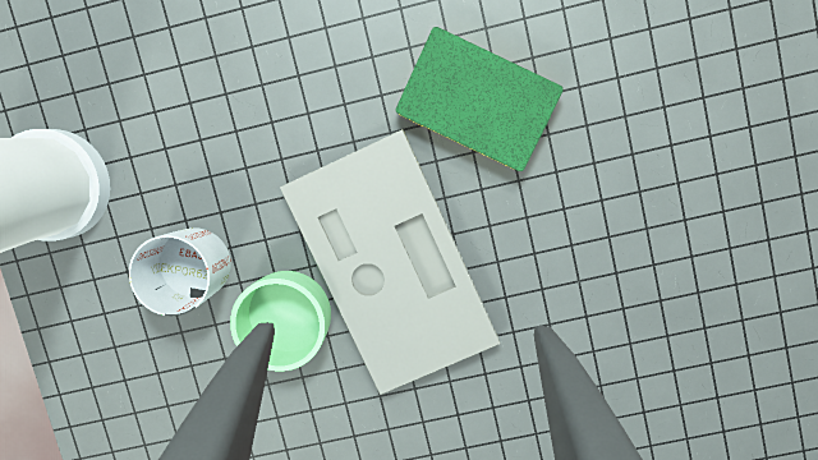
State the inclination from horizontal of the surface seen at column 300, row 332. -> 0°
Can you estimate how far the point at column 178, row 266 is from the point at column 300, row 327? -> 11.3 cm
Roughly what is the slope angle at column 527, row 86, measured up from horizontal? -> 0°
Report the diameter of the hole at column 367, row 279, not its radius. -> 2.6 cm
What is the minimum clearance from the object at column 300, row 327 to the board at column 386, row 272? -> 0.7 cm
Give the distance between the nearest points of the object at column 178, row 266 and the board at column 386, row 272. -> 6.6 cm
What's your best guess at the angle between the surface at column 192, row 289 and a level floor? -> 1°
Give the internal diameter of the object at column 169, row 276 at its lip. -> 5.9 cm
